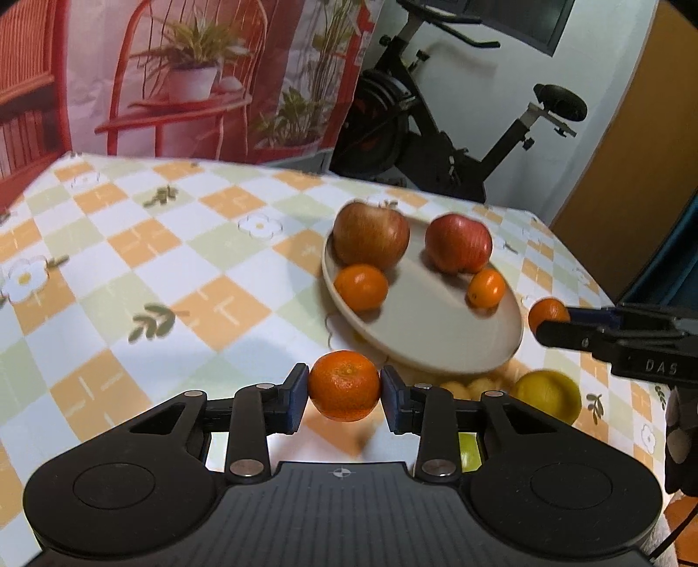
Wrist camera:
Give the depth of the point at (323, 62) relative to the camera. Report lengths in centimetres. The z-distance from the camera to the point at (323, 62) is 88.5 centimetres.
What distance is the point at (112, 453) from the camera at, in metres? From the viewpoint of this photo, the point at (112, 453) is 0.053 metres away.
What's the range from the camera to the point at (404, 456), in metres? The range from the camera to the point at (404, 456) is 0.185 metres.
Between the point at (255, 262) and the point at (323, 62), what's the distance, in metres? The 3D distance between the point at (255, 262) and the point at (323, 62) comes to 0.964 metres.
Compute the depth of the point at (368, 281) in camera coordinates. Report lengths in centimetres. From the viewpoint of this photo, the point at (368, 281) is 24.1 centimetres away.
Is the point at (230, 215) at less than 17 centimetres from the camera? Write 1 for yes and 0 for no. 0
